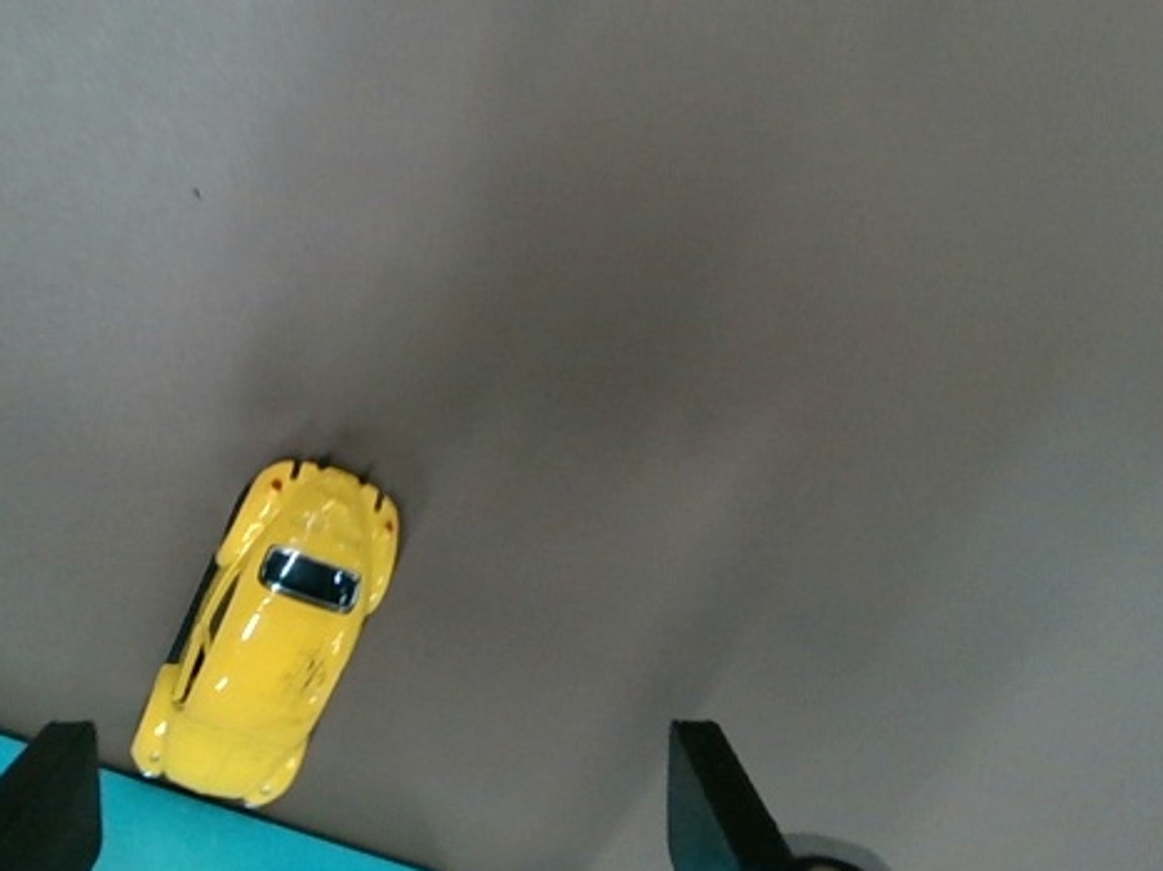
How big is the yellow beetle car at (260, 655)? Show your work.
Real span ≈ 10.1 cm
Edge pixels: (197, 790), (347, 472)
Apparent span = √((347 - 197)² + (790 - 472)²) = 352 px
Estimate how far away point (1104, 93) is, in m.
0.26
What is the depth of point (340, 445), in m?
0.27
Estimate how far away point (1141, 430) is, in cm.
30.1
